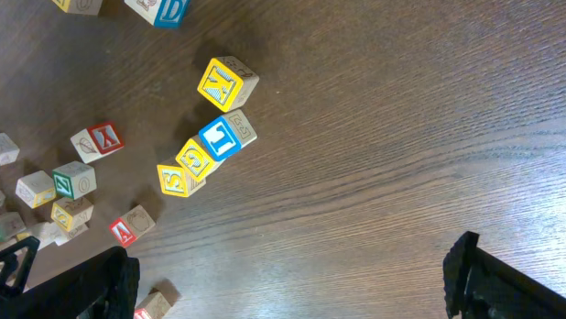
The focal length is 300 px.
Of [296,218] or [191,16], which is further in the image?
[296,218]

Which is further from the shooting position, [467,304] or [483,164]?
[483,164]

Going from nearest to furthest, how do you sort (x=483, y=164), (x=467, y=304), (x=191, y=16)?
1. (x=467, y=304)
2. (x=483, y=164)
3. (x=191, y=16)

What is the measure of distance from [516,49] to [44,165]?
50.4 cm

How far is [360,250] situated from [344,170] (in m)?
0.078

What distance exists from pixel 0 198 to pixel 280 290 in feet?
1.476

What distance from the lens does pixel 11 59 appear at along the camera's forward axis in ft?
1.089

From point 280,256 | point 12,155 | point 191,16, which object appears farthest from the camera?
point 12,155

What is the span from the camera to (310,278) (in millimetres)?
298

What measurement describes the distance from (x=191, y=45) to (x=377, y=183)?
7.64 inches

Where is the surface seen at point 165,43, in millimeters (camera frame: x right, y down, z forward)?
(-104, -103, 259)

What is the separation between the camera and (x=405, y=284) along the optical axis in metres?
0.266

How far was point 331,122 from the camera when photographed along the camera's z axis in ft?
0.770

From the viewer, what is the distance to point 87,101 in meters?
0.315

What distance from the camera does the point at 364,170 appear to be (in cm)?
24.0

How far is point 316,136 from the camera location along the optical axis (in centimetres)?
24.3

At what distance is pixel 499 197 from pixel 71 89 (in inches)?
16.27

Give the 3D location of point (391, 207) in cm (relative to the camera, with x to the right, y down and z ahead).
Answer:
(8.8, 3.9, 24.3)

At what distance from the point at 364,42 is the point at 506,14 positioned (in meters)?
0.082

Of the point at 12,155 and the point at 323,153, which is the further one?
the point at 12,155

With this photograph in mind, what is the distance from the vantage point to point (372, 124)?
0.225m

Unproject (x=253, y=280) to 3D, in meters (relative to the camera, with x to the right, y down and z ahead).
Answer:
(-0.033, 0.134, 0.328)

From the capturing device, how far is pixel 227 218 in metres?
0.307
